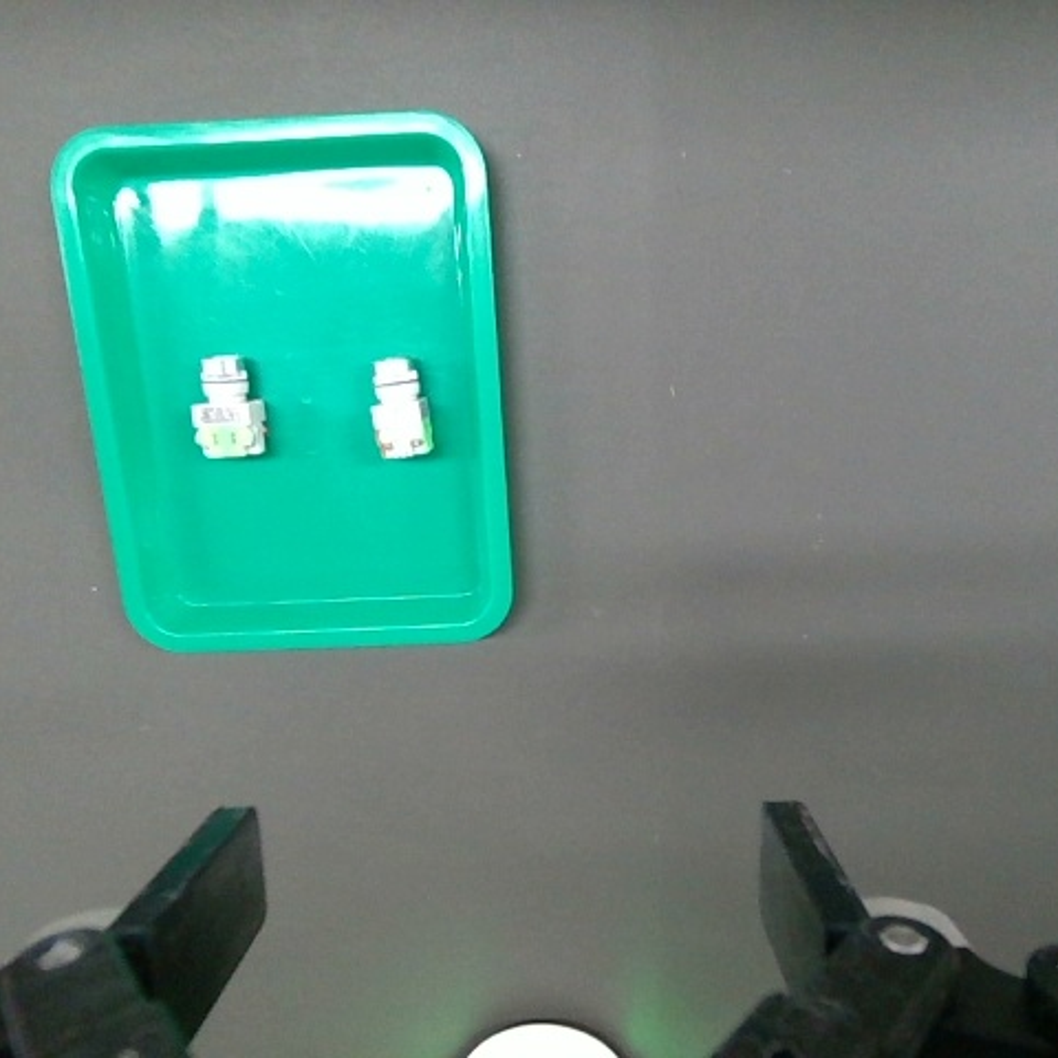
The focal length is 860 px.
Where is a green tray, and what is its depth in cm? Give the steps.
Location: (314, 247)
Opposite edges: (266, 119), (297, 647)
Size in the image = √((297 - 266)² + (647 - 119)²) = 529 px
Physical size ≈ 33.3 cm
Distance from the camera = focal length × physical size / size in the image = 860 × 33.3 / 529 = 54.1 cm
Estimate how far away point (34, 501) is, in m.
0.586
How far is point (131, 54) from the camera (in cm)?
51.8
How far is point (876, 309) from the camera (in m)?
0.548
